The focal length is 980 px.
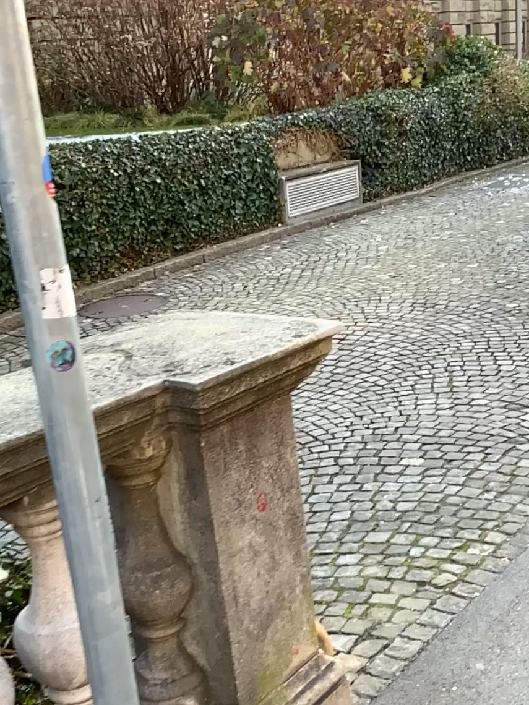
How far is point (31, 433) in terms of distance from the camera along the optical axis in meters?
1.66

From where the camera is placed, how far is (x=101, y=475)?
2090 millimetres

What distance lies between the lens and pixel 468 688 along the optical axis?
2615 millimetres

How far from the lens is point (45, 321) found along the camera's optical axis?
148 cm

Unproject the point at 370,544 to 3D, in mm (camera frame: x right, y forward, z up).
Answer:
(393, 3624, -717)

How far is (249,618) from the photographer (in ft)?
7.54

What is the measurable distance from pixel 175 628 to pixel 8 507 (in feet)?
1.87

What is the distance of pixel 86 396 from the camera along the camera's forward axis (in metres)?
1.81

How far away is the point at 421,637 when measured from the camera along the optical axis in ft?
9.61

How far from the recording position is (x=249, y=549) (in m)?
2.27

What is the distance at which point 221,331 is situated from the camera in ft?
7.07

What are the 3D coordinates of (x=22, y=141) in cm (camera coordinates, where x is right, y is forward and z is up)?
(-33, 140, 29)

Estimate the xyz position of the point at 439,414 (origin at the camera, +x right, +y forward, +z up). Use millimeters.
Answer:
(883, 4904, -315)
